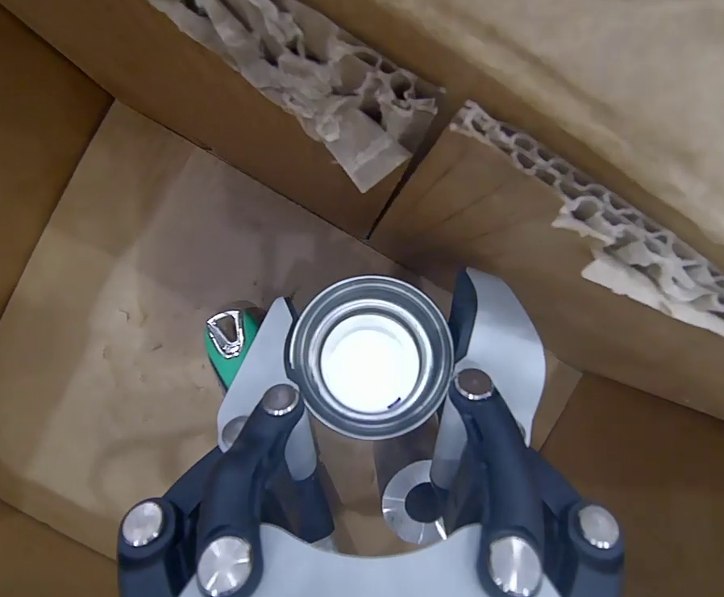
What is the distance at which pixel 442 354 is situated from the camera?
102mm

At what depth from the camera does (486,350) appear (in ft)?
0.324

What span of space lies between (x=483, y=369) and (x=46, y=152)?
8.14 inches

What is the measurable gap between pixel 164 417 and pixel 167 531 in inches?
6.36

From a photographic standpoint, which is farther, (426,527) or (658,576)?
(426,527)

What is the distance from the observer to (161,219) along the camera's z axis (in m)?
0.206

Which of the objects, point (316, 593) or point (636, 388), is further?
point (636, 388)

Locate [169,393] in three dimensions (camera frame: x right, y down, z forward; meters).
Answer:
(-0.103, 0.052, 0.212)

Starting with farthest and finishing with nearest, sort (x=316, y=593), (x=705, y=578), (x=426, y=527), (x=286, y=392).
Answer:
(x=426, y=527) > (x=705, y=578) > (x=286, y=392) > (x=316, y=593)

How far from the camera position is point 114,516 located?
0.709 ft

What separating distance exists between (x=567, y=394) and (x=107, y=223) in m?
0.269

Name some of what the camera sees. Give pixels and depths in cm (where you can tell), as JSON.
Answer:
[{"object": "can", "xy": [368, 365], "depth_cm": 10.1}, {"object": "small shiny ring", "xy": [411, 502]}]

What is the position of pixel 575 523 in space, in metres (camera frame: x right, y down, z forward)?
(0.038, 0.041, 0.068)

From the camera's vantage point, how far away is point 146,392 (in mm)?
212

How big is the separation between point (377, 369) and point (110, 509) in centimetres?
20.4

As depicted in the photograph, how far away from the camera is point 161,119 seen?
18.8 cm

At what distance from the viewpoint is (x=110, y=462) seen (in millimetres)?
214

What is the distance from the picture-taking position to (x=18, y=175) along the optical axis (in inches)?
6.58
